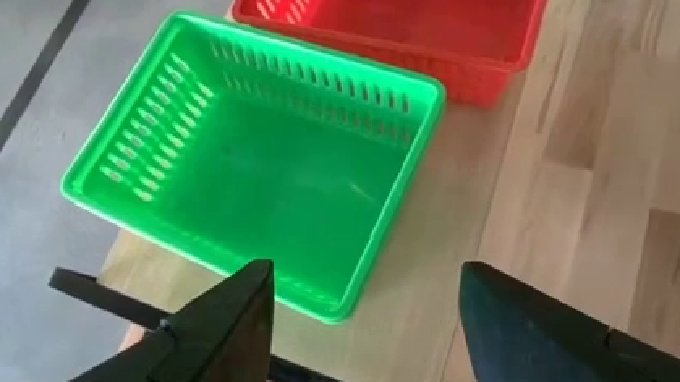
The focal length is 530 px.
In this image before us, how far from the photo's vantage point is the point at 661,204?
0.396 metres

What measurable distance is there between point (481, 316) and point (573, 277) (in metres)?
0.331

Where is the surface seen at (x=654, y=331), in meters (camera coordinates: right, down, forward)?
(0.218, 0.097, 0.365)

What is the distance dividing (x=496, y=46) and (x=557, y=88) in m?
0.171

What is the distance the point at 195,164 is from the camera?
0.300 m

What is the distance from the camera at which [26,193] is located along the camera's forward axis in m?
1.572

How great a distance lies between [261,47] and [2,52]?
198.3 cm

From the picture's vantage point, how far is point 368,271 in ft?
0.745

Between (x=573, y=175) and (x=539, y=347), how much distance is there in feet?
1.240

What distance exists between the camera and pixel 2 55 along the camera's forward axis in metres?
1.813

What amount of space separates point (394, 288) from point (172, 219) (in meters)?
0.127

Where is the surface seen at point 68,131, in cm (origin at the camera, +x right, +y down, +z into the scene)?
(-85.6, -18.6, 162.7)

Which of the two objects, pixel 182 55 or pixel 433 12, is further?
pixel 433 12

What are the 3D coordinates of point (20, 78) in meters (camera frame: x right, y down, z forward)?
(-1.092, -0.384, 1.755)

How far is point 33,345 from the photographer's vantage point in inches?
54.63

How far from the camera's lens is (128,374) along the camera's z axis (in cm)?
6.0

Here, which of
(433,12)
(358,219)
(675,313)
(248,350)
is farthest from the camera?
(675,313)

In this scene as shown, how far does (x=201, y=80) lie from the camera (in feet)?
0.980

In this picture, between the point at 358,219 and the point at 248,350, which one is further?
the point at 358,219

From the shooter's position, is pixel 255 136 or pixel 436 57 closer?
pixel 436 57

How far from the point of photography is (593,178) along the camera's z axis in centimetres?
41.3

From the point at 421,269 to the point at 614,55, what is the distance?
0.311 m

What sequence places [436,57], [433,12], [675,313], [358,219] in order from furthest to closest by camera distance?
1. [675,313]
2. [433,12]
3. [358,219]
4. [436,57]
